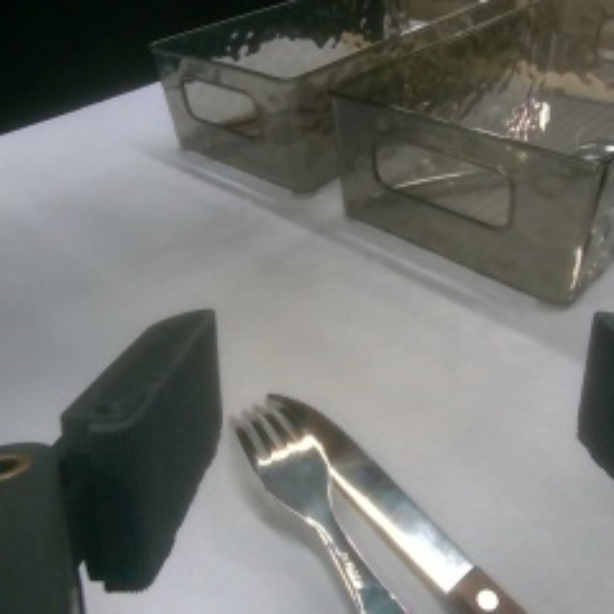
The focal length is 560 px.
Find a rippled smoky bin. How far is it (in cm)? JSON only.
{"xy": [541, 198], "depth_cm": 23.8}
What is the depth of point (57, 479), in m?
0.061
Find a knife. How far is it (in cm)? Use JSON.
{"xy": [374, 487], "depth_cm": 19.6}
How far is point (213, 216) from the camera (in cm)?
35.8
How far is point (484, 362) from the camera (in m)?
0.245
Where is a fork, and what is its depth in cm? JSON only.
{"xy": [285, 451], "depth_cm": 19.7}
